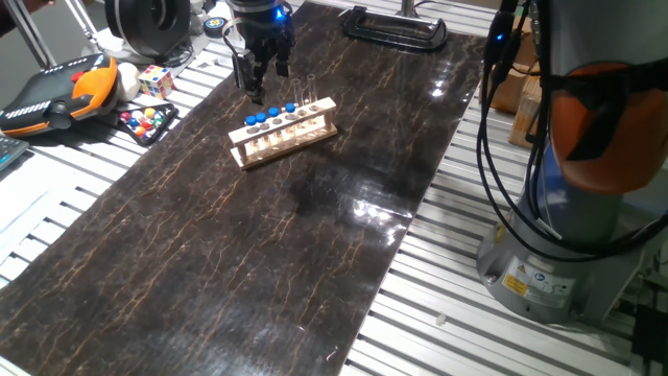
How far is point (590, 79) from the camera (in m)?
0.463
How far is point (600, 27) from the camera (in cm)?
44.3
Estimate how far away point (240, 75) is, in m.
0.742
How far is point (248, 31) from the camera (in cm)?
71.8
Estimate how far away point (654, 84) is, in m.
0.444
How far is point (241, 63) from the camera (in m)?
0.725
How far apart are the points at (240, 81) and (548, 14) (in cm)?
45.8
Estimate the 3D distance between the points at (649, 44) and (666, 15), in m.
0.027
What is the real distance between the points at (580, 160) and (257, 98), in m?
0.500
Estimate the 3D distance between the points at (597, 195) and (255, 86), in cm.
51.1
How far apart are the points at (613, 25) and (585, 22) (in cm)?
2.4
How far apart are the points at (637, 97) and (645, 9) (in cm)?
7.7
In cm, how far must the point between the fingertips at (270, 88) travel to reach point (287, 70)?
4.6
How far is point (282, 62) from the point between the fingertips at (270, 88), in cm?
5.1
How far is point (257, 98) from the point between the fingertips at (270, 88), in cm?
5.2
